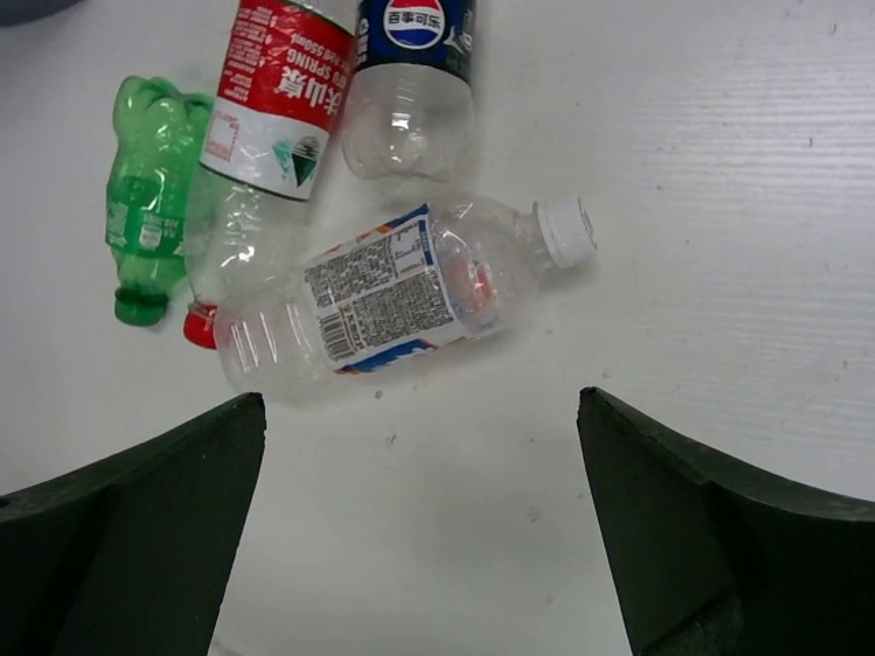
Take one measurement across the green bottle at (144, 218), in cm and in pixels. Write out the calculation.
Actual size ≈ 15.8 cm
Opposite edges: (128, 323), (167, 81)
Apparent size = √((167 - 128)² + (323 - 81)²) = 245 px
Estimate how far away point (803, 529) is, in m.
0.06
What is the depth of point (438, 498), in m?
0.30
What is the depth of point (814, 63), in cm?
21.7
